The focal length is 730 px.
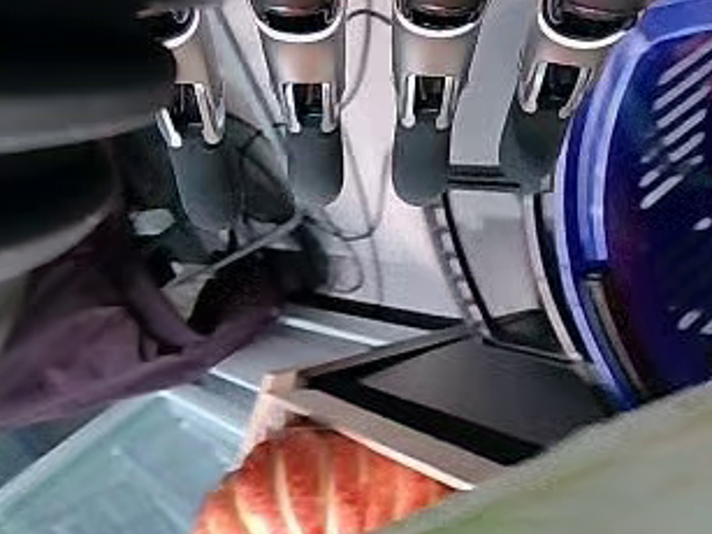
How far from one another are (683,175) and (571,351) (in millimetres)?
124

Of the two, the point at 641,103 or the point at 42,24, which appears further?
the point at 641,103

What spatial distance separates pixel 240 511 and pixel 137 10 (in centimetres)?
58.7

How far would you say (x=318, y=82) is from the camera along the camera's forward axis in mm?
148

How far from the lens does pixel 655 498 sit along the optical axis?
0.366 feet

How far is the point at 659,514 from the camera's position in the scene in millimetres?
110

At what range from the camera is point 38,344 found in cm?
103.4

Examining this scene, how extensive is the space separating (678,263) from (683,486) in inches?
15.46

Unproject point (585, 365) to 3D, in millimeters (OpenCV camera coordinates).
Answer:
(149, 64, 471)

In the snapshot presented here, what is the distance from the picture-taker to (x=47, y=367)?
1.032m

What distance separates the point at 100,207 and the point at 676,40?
1.196 ft

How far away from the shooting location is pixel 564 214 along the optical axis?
1.419 feet

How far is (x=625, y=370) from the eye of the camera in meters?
0.460

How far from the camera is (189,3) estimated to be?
0.071m

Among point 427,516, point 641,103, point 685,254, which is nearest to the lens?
point 427,516

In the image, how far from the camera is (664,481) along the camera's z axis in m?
0.114

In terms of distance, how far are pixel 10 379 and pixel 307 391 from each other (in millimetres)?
548

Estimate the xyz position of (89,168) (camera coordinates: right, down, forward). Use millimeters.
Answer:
(-23, -8, 66)

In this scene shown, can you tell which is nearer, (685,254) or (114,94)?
(114,94)

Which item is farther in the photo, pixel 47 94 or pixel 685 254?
pixel 685 254

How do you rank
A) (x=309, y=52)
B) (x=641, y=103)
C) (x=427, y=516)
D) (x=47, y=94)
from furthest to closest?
(x=641, y=103), (x=309, y=52), (x=427, y=516), (x=47, y=94)

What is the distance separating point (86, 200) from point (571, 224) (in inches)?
15.70

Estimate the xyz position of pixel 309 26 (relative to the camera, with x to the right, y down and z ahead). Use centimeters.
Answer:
(-0.8, -4.0, 13.4)
